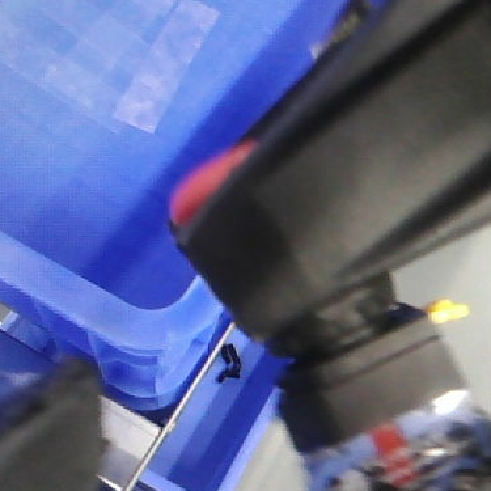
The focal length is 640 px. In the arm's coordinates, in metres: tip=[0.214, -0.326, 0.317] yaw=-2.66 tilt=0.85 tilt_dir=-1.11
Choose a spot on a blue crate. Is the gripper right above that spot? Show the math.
Blue crate: at (51, 96)
Spot straight below the gripper: (292, 448)
Offset right in the image ~ -0.158 m
Offset up in the image ~ 0.279 m
Image right, in the arm's axes = (cos(yaw), sin(yaw)) = (cos(-2.66), sin(-2.66)) = (-0.886, -0.463)
Image up, in the arm's axes = (-sin(yaw), cos(yaw)) = (0.463, -0.886)
Move = offset right * image right + offset up * image up = -0.158 * (-0.886, -0.463) + 0.279 * (0.463, -0.886) = (0.269, -0.174) m
Goal = tip + move = (0.214, -0.326) + (0.269, -0.174) = (0.483, -0.500) m
Distance to move = sqrt(0.269**2 + (-0.174)**2) = 0.320 m
Lined up (within 0.02 m)? 0.320 >= 0.02, so no
